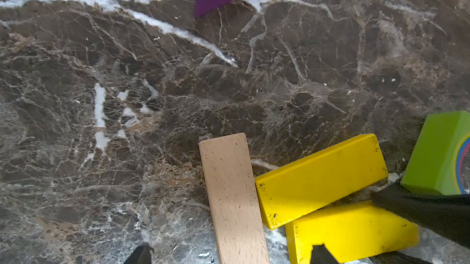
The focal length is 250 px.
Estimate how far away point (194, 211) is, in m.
0.160
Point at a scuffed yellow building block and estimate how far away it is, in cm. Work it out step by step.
Pixel: (302, 186)
Endpoints: (309, 155), (329, 203)
Size in the image = sqrt((329 - 309)**2 + (203 - 155)**2) = 52 px
Actual size ~ 3.2 cm
Depth = focal length * actual size / size in the image = 250 * 3.2 / 52 = 15.4 cm
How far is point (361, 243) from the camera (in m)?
0.161
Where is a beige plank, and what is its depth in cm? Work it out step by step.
Pixel: (243, 253)
Endpoints: (212, 221), (260, 212)
Size in the image = sqrt((260 - 212)**2 + (221 - 212)**2) = 49 px
Actual size ~ 2.9 cm
Depth = focal length * actual size / size in the image = 250 * 2.9 / 49 = 14.8 cm
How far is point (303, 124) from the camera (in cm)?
17.8
